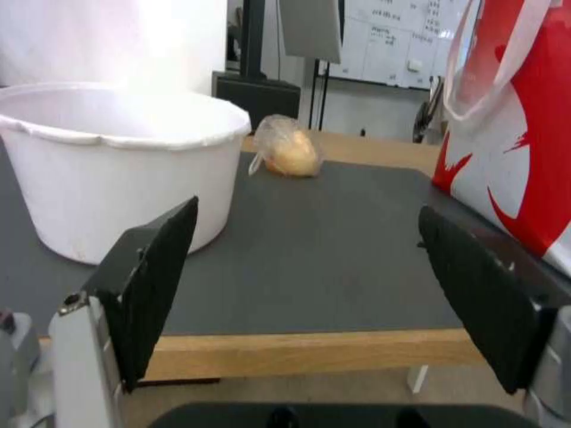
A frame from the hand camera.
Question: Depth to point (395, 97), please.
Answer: roughly 126.8 inches

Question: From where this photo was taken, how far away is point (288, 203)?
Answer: roughly 16.2 inches

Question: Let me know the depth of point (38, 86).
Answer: roughly 12.0 inches

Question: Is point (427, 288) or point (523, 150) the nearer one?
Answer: point (427, 288)

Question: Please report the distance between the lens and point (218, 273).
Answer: roughly 10.7 inches

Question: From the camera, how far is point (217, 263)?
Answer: roughly 11.1 inches

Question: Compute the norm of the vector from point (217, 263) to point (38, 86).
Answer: roughly 9.5 inches

